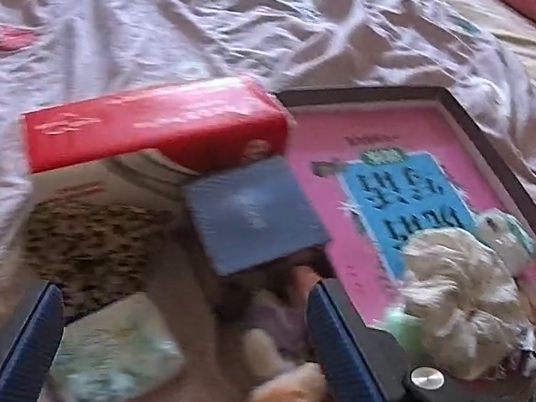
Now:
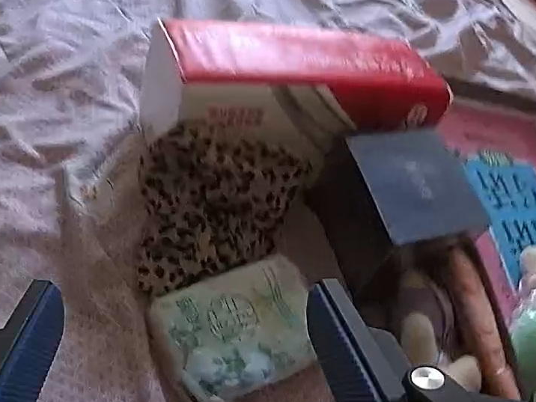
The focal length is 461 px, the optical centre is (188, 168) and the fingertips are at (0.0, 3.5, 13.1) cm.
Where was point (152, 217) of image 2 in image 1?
[37, 276]
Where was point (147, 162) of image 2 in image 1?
[26, 234]
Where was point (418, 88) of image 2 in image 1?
[250, 127]
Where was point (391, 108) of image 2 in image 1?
[226, 150]
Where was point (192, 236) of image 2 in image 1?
[66, 288]
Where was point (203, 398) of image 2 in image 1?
out of view
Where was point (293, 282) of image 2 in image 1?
[148, 314]
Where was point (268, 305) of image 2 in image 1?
[128, 335]
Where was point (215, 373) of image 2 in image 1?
[88, 391]
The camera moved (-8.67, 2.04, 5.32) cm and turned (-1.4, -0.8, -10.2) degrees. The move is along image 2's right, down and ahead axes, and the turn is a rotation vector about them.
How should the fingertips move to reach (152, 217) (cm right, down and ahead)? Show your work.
Same point in image 1: (37, 276)
Lens distortion: too large to triangulate
Depth by eye ≈ 23.8 cm
Right of the camera = (x − centre x) × depth / focal length = (152 − 188) × 23.8 / 461 = -1.9 cm
Down from the camera = (y − centre y) × depth / focal length = (217 − 168) × 23.8 / 461 = 2.5 cm
From the fingertips = (right, down, depth) − fingertips = (-1.9, 2.5, 23.8) − (0.0, 3.5, 13.1) = (-1.9, -1.0, 10.7) cm
Would the fingertips close on that exact spot? no
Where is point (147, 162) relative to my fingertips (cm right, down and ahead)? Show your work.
Same point in image 1: (26, 234)
Lens distortion: too large to triangulate
Depth by eye ≈ 23.1 cm
Right of the camera = (x − centre x) × depth / focal length = (147 − 188) × 23.1 / 461 = -2.1 cm
Down from the camera = (y − centre y) × depth / focal length = (162 − 168) × 23.1 / 461 = -0.3 cm
From the fingertips = (right, down, depth) − fingertips = (-2.1, -0.3, 23.1) − (0.0, 3.5, 13.1) = (-2.1, -3.8, 10.0) cm
Would the fingertips close on that exact spot? no
